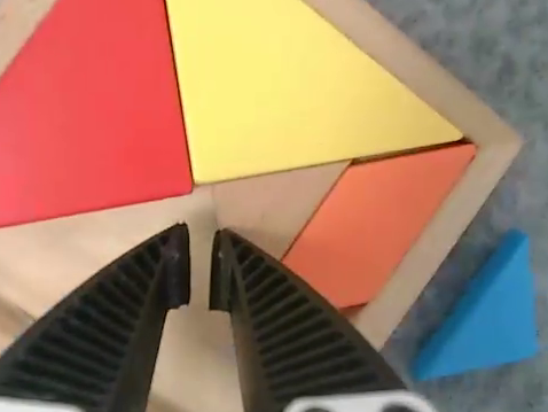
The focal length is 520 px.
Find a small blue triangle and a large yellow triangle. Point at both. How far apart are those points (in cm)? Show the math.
Small blue triangle: at (488, 316), depth ≈ 13.9 cm
Large yellow triangle: at (276, 80), depth ≈ 12.2 cm
Offset in the image plane ≈ 8.4 cm
Depth offset = 13.9 − 12.2 = 1.7 cm
Distance = √(offset in the image plane² + depth offset²) = √(8.4² + 1.7²) = 8.6 cm
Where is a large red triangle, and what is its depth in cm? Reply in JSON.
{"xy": [71, 105], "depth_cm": 11.7}
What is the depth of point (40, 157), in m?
0.117
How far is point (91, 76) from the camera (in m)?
0.117
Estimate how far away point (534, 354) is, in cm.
15.0
